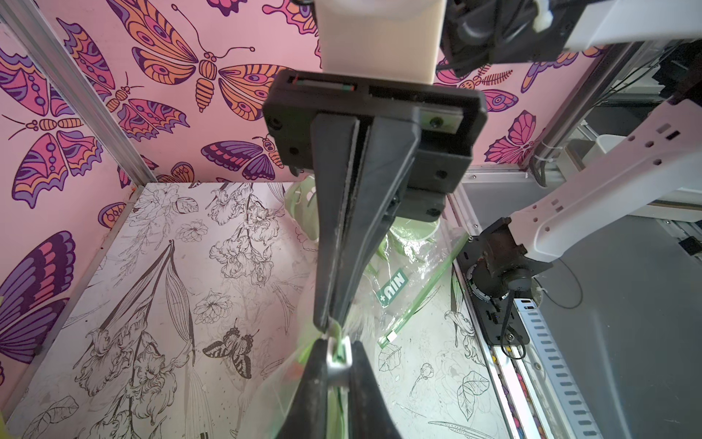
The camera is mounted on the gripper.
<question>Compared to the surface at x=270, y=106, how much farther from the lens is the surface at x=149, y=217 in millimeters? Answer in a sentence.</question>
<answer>It's 434 millimeters deeper.</answer>
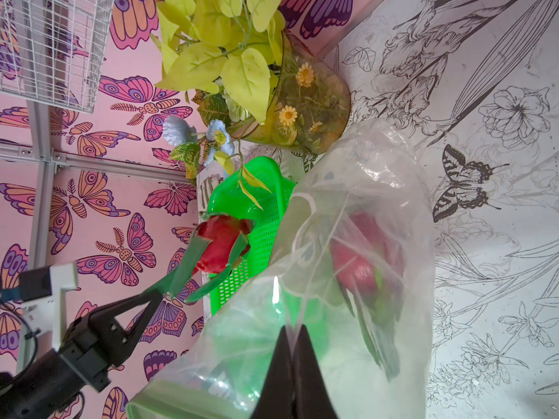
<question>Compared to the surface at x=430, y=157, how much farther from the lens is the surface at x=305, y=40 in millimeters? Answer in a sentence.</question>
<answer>It's 154 millimeters deeper.</answer>
